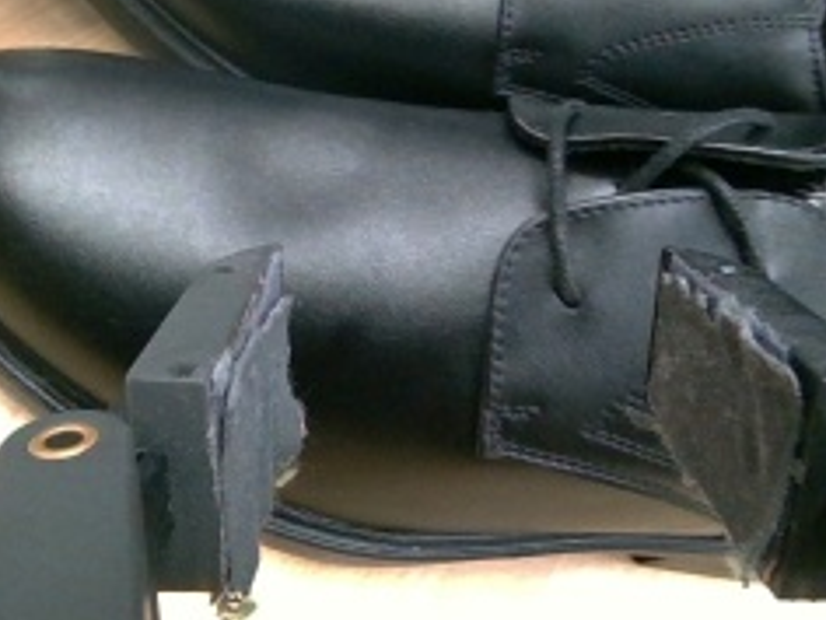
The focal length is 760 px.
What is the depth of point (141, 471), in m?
0.071
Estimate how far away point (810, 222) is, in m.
0.134
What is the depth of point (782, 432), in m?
0.075
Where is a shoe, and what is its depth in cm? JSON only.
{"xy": [82, 173], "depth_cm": 14.4}
